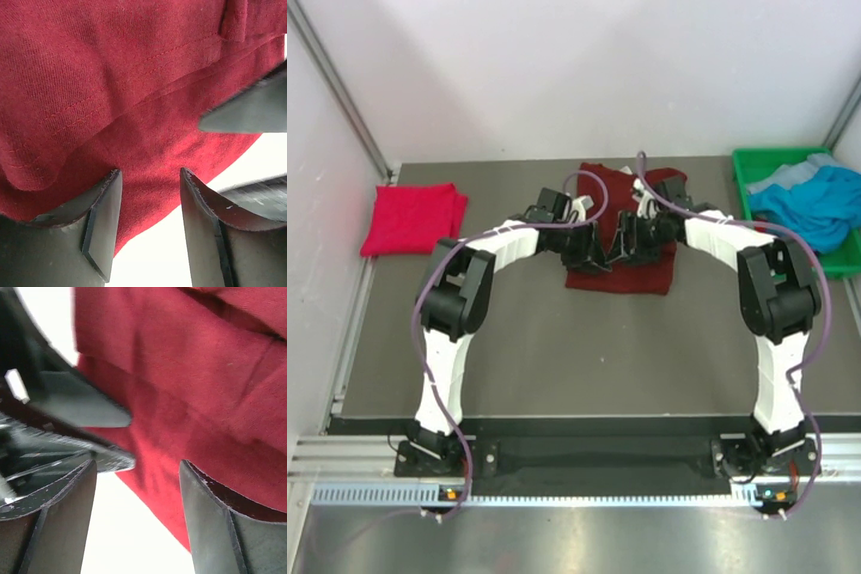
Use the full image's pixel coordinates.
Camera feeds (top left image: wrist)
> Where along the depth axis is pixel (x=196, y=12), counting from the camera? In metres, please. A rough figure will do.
0.13
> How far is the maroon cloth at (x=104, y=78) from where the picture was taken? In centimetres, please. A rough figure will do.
11
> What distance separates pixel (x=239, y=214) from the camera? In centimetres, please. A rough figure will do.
8
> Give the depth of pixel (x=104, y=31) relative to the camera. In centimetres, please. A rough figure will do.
10
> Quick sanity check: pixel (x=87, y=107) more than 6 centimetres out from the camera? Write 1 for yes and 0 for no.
1
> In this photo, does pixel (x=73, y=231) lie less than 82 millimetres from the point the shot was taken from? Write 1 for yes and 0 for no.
1
